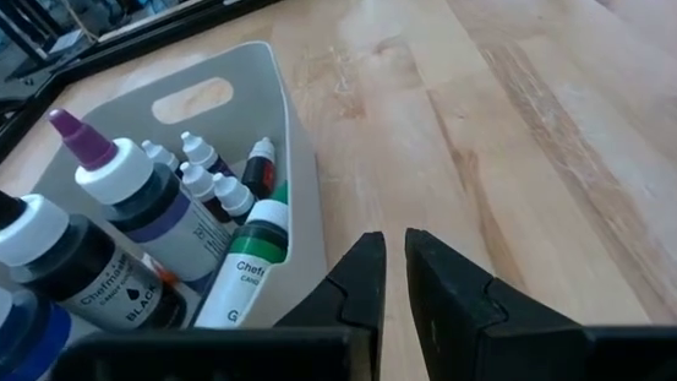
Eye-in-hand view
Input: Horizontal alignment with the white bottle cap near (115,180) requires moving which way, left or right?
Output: Left
